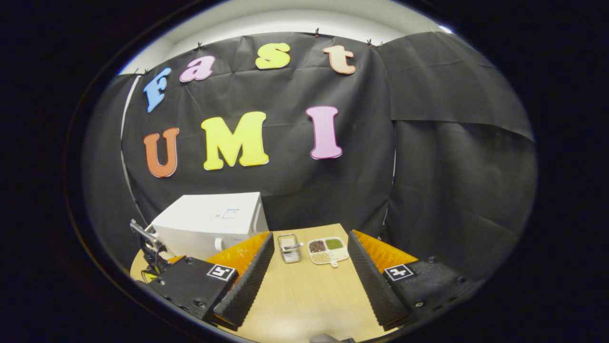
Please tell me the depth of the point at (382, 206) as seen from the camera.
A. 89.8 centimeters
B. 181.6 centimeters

A

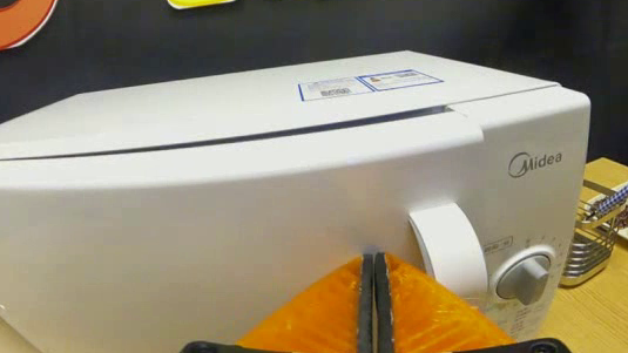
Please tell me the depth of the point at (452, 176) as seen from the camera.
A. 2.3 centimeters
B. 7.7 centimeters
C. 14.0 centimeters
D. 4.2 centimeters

C

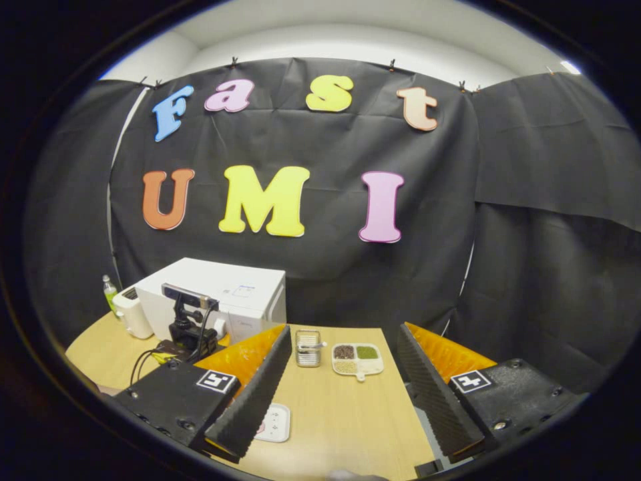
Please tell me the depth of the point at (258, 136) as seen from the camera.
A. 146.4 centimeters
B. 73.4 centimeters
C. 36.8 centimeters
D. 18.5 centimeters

B

